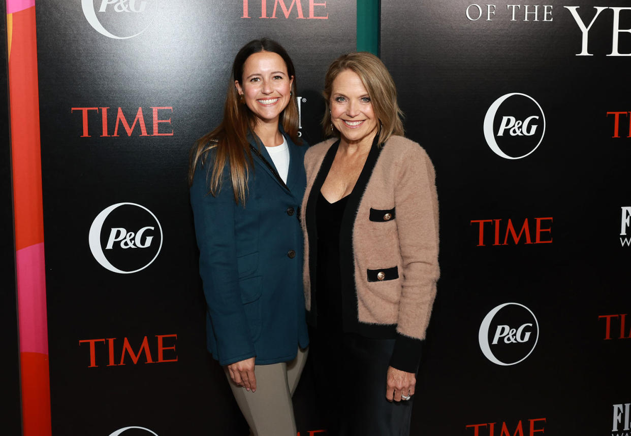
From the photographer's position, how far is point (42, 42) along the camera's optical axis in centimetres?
201

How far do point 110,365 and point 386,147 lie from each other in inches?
54.5

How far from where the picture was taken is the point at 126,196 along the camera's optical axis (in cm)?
213

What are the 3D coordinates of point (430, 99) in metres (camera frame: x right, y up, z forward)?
(0.46, 0.47, 2.23)

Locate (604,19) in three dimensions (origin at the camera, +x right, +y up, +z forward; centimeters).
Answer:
(118, 81, 229)

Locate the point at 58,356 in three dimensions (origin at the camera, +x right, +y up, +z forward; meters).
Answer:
(-0.98, -0.53, 2.15)

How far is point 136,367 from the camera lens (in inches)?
87.2

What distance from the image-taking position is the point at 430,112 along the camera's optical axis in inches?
87.9

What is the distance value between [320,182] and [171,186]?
0.69 meters

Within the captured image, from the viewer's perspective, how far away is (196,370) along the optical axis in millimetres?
2268

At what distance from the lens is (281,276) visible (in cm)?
178

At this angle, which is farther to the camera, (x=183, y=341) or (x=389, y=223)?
(x=183, y=341)

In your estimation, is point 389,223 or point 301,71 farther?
point 301,71

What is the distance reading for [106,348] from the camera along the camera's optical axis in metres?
2.18

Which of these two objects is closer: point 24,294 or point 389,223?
point 389,223

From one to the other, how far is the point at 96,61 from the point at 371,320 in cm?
136

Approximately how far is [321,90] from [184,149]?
1.90 ft

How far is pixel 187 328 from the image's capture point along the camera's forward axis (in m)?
2.24

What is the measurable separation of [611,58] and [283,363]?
1809mm

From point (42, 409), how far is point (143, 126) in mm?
1197

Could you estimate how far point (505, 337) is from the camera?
240 cm
